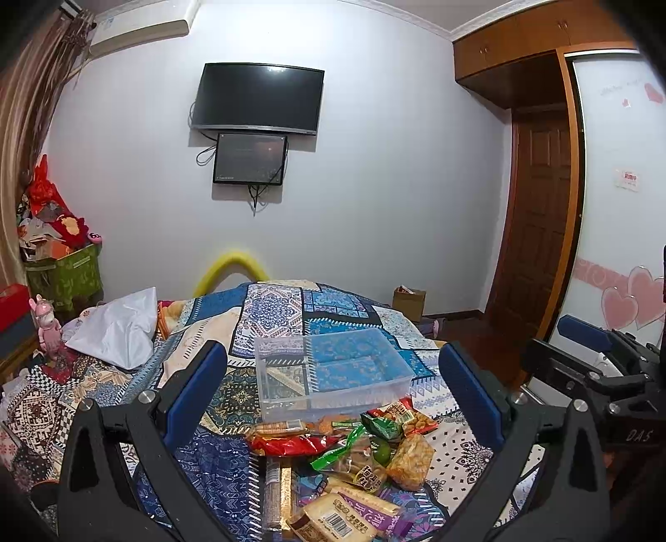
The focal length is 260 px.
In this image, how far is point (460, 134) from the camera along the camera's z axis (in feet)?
5.25

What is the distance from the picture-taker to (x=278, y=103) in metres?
1.18

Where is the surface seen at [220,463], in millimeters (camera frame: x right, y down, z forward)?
(-155, 266, 251)

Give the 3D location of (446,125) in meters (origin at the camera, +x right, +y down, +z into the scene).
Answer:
(0.840, -1.069, 1.551)

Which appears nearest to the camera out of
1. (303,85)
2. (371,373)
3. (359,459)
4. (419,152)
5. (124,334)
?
(359,459)

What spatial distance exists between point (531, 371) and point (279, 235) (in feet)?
4.82

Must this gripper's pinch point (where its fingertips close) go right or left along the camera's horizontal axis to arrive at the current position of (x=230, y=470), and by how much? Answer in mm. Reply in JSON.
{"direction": "left", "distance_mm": 138}

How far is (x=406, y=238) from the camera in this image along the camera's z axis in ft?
5.63

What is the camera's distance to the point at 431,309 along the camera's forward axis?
6.534 feet

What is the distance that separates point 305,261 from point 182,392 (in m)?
1.51

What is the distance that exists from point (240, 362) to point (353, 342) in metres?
0.25

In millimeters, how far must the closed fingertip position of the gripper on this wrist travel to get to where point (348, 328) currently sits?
547

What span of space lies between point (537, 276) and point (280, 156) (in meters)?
2.00

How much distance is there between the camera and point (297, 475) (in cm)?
24.1

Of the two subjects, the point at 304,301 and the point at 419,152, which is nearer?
the point at 304,301

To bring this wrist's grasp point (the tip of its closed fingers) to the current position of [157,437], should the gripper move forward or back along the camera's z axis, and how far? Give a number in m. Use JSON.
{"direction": "back", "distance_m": 0.084}

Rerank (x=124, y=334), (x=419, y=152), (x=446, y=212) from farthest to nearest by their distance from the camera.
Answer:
(x=446, y=212)
(x=419, y=152)
(x=124, y=334)

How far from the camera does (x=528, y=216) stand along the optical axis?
5.224 ft

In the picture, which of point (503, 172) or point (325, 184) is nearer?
point (325, 184)

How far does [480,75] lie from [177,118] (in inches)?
80.74

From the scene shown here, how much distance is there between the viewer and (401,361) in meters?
0.42

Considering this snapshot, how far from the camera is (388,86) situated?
53.57 inches

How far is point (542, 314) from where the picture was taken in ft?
4.74

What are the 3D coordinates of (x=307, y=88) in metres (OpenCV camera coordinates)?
(-0.148, -1.027, 1.191)

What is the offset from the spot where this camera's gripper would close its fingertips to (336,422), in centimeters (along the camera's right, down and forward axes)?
(0.4, 17.5, 17.8)

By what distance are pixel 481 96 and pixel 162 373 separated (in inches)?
103.12

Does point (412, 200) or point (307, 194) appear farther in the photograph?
point (412, 200)
